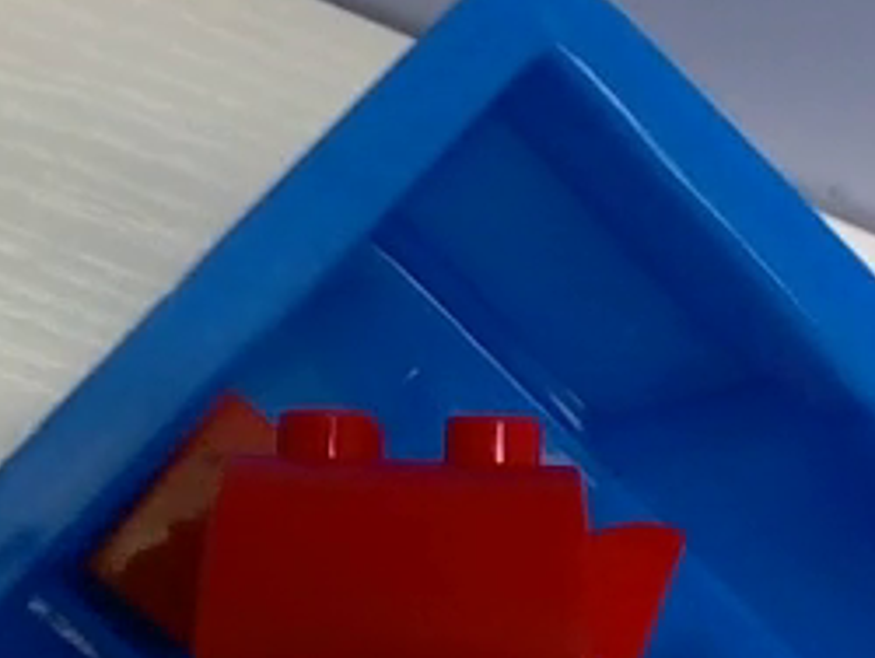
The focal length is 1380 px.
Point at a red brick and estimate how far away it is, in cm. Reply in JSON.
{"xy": [386, 656], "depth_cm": 11.6}
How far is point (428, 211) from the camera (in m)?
0.207
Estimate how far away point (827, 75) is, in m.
0.225
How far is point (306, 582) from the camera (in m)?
0.119
